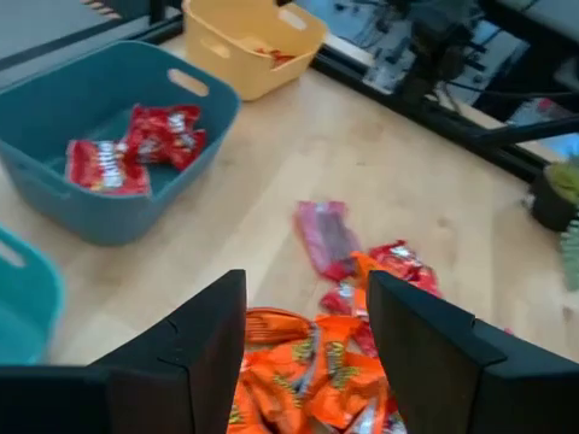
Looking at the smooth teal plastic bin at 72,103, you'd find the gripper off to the right in this shot.
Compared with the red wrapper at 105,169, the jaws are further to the right in the image.
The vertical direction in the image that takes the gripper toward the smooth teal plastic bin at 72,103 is up.
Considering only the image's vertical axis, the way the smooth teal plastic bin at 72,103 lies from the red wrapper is up.
